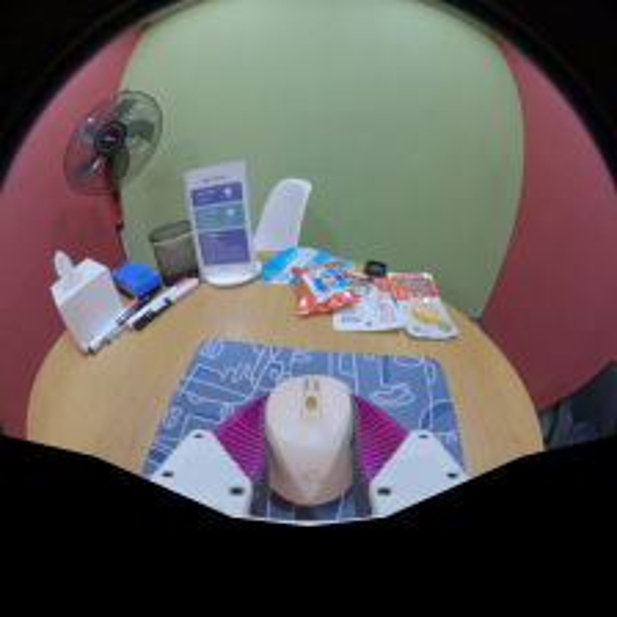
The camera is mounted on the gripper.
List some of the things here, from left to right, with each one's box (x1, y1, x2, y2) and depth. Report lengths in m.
1. marker pen: [88, 295, 151, 353]; 0.327 m
2. blue whiteboard eraser: [113, 262, 163, 297]; 0.340 m
3. marker pen: [124, 278, 198, 331]; 0.302 m
4. blue patterned mat: [143, 339, 466, 521]; 0.245 m
5. black mesh pen holder: [149, 220, 198, 286]; 0.348 m
6. white sign stand: [185, 163, 262, 286]; 0.335 m
7. white chair: [253, 179, 311, 251]; 0.802 m
8. blue plastic packet: [259, 248, 350, 286]; 0.439 m
9. orange snack packet: [292, 262, 358, 317]; 0.348 m

